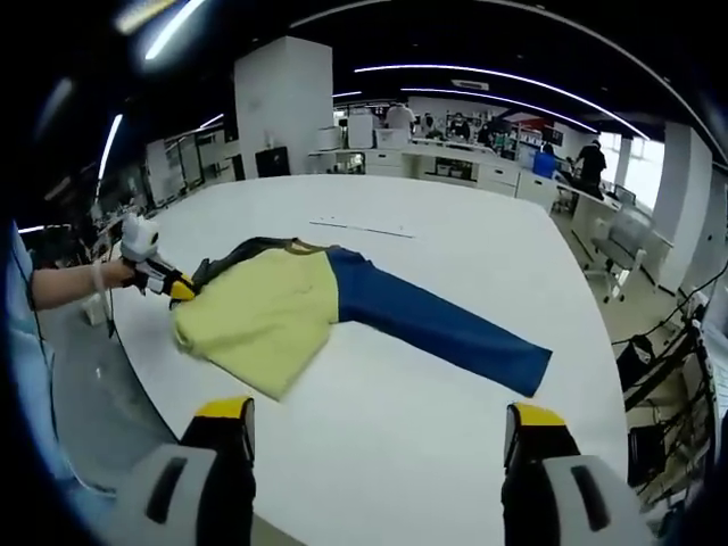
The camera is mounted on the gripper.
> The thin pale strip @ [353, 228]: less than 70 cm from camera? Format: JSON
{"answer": true}
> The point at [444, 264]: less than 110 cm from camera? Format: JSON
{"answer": true}
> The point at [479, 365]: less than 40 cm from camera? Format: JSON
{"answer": true}
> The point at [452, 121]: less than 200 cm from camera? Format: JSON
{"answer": false}
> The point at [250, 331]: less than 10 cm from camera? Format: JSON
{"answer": false}
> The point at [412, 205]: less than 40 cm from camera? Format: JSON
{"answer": false}
